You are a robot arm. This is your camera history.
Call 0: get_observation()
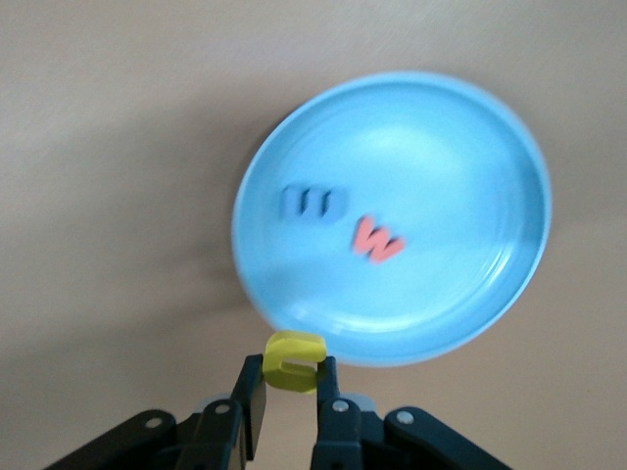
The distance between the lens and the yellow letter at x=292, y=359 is 6 in.
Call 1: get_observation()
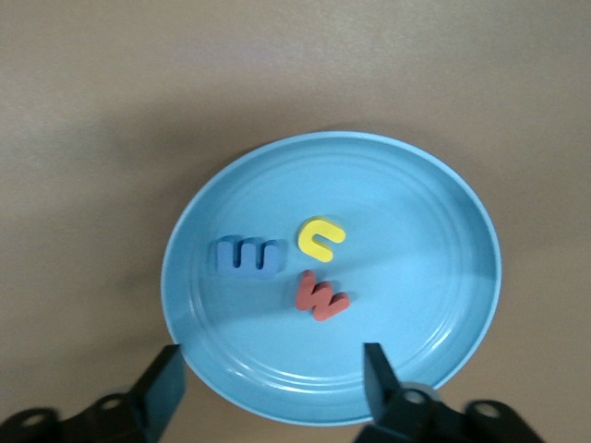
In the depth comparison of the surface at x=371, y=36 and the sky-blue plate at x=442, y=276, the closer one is the surface at x=371, y=36.
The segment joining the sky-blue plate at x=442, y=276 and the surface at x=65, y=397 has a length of 11 in.
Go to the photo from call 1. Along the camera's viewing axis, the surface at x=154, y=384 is 5 in out.
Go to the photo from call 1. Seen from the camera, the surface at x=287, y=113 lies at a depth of 8 in.
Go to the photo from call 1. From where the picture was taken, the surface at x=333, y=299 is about 9 in away.
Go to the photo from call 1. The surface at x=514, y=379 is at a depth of 10 in.
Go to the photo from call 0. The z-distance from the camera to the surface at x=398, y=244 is 10 in.
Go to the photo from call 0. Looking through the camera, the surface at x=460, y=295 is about 11 in away.
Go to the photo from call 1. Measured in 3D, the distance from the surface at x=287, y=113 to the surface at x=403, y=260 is 4 in.
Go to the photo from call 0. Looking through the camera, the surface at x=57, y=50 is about 9 in away.
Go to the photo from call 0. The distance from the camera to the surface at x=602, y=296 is 11 in.
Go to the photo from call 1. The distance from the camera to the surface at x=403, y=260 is 9 in.
